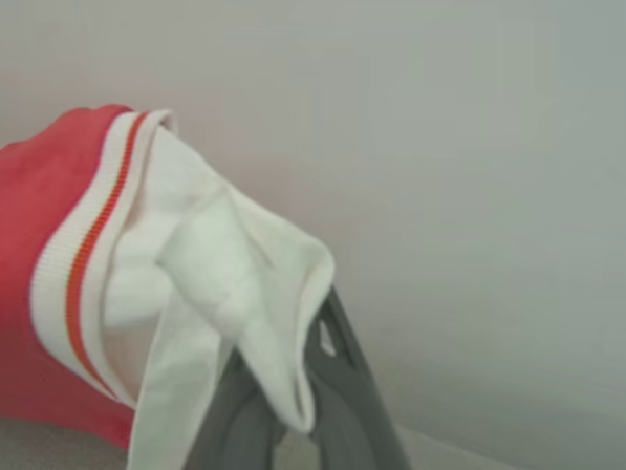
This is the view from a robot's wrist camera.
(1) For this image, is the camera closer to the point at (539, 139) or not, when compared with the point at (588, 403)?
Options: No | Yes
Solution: Yes
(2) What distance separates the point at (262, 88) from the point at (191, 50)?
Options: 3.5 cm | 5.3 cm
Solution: 5.3 cm
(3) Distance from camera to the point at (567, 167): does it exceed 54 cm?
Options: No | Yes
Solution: No
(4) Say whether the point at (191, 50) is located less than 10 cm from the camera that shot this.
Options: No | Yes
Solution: No
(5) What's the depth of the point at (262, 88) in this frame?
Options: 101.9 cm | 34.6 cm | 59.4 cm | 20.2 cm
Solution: 34.6 cm
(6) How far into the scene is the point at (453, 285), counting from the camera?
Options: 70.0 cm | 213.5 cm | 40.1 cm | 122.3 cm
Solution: 40.1 cm
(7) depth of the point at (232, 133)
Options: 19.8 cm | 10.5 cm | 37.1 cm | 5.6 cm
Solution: 37.1 cm
